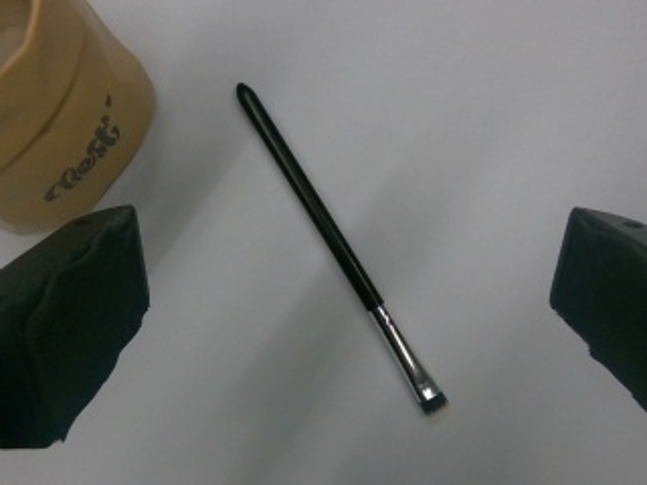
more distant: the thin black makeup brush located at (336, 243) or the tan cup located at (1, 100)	thin black makeup brush
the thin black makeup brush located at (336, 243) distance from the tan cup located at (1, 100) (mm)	113
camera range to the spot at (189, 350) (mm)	172
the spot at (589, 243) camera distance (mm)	78
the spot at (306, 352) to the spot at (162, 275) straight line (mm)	65
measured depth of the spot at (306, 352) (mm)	173
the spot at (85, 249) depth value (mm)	73
